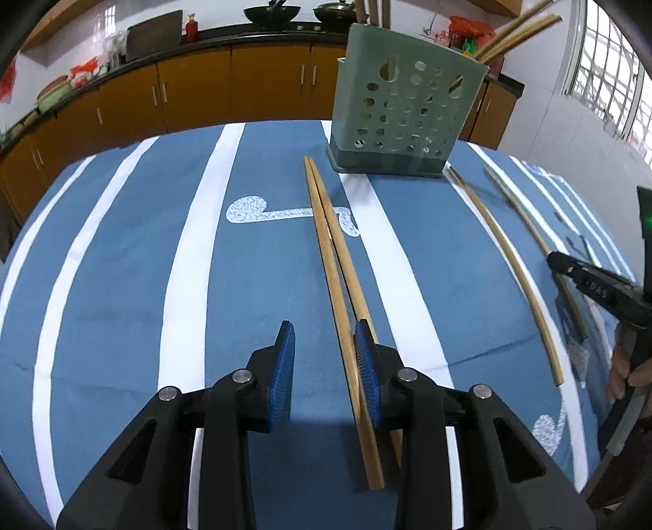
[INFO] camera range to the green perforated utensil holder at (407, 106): 18.4 centimetres.
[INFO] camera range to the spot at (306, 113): 118.1 centimetres.
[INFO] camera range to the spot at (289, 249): 16.7 centimetres.
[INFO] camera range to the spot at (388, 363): 8.7 centimetres.
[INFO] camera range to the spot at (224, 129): 27.9 centimetres.
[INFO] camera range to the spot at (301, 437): 9.8 centimetres.
